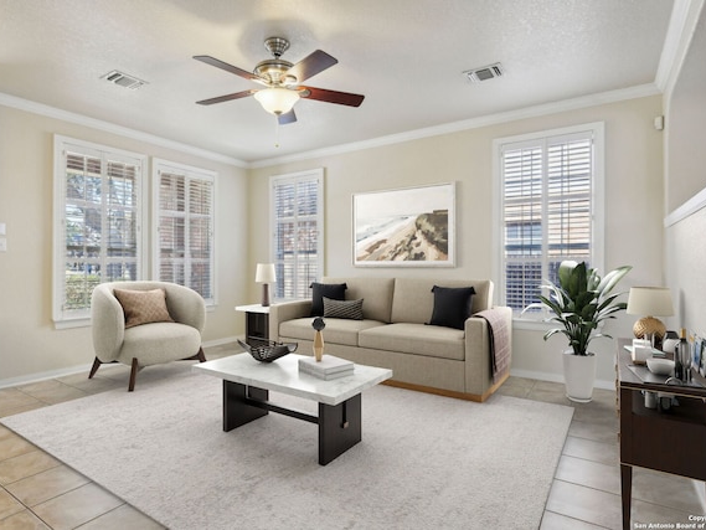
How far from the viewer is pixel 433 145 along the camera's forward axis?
4.83m

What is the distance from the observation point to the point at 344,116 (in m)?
4.40

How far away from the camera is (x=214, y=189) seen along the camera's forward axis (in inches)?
233

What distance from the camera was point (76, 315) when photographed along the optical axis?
4.38m

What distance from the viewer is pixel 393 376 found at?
385 cm

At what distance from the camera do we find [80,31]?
2.75 meters

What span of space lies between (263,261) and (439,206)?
283 centimetres

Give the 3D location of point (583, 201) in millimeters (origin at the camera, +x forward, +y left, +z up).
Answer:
(4015, -2145, 589)

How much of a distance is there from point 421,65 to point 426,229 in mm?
1961

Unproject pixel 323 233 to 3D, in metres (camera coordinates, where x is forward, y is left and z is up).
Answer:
(5.69, 0.40, 0.41)

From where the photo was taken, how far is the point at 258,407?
9.62 feet

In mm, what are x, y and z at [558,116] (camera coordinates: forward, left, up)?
(4139, -1976, 1430)

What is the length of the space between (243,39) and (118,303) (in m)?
2.52

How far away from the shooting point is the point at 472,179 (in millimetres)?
4588

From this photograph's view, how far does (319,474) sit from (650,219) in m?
3.46

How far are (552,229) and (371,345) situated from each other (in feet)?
6.78

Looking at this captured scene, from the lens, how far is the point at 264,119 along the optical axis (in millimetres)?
4504

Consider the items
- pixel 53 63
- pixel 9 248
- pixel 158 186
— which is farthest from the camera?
pixel 158 186

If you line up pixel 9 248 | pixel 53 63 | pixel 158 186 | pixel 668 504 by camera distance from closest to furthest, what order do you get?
pixel 668 504
pixel 53 63
pixel 9 248
pixel 158 186

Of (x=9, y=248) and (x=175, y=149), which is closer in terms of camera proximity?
(x=9, y=248)

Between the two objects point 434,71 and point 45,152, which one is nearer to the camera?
point 434,71

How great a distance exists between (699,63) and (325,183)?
3909 mm

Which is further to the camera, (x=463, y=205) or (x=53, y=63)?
(x=463, y=205)
